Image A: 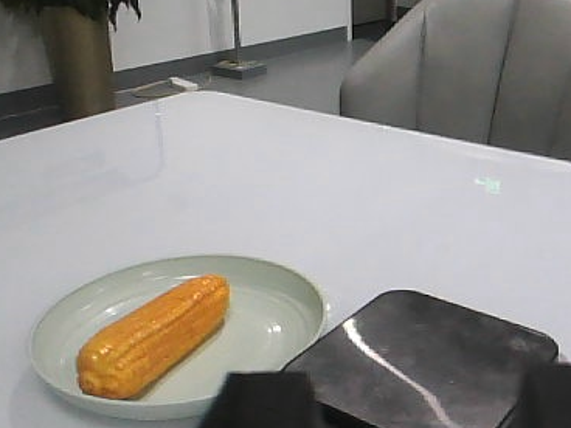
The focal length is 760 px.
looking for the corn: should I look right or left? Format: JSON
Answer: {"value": "left"}
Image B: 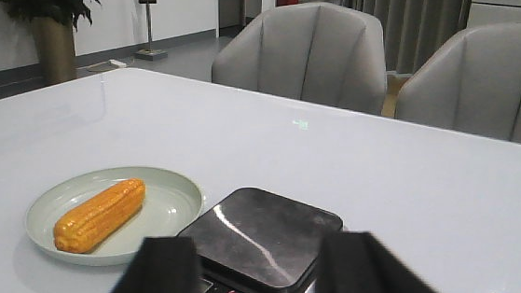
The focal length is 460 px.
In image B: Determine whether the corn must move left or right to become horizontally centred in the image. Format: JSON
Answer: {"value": "right"}
